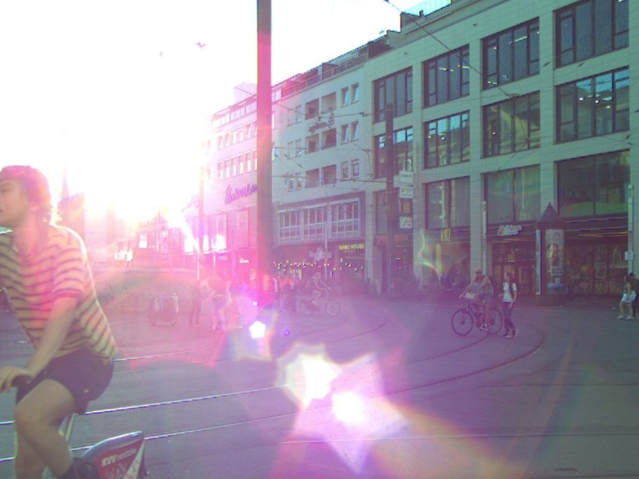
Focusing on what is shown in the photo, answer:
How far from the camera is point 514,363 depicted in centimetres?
1142

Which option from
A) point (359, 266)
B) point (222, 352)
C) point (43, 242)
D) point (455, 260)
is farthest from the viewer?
point (359, 266)

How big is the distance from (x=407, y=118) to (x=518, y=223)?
12.8 metres

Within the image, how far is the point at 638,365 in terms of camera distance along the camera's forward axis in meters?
11.6

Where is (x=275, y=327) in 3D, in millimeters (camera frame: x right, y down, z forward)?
(-1183, 2223, 18077)

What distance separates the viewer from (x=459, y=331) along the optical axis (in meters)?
17.1

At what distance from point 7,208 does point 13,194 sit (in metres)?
0.07

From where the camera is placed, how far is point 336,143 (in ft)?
201

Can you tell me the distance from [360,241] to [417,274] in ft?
22.9

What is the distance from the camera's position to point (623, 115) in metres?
39.9

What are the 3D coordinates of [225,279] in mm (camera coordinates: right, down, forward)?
(-2641, 1066, 18915)

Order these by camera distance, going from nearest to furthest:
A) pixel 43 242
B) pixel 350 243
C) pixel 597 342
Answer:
pixel 43 242, pixel 597 342, pixel 350 243

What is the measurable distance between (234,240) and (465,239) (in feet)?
97.4

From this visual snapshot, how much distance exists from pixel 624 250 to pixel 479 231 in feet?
30.5

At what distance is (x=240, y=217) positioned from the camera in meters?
75.0

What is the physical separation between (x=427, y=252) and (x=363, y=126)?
11856 mm

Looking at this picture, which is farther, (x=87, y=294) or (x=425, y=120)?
(x=425, y=120)

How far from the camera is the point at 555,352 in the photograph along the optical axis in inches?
513

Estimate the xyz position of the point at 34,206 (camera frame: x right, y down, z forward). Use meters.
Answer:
(-1.18, -0.13, 2.73)

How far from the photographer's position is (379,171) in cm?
4806

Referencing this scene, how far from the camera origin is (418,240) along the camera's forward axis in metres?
52.6

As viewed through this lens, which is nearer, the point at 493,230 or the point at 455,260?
the point at 493,230

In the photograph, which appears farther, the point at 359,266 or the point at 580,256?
the point at 359,266
